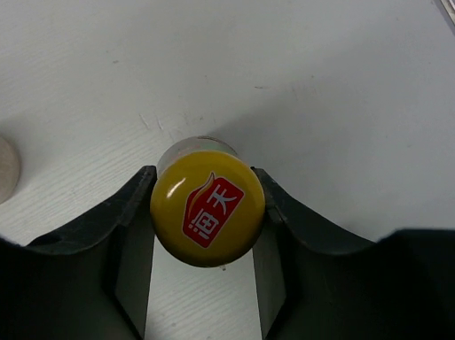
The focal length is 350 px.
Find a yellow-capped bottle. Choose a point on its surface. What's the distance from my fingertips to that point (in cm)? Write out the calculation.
Where the fingertips would meet: at (203, 175), depth ≈ 14.9 cm
Yellow-capped bottle: at (207, 209), depth ≈ 9.7 cm
Ahead = object depth - fingertip depth = 9.7 - 14.9 = -5.2 cm
Right of the fingertips ≈ 0.1 cm
Down from the fingertips ≈ 0.2 cm
Straight-line distance = √(ahead² + right² + down²) = √((-5.2)² + 0.1² + 0.2²) = 5.2 cm
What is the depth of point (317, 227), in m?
0.08
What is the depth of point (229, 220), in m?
0.10
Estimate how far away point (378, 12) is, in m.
0.31
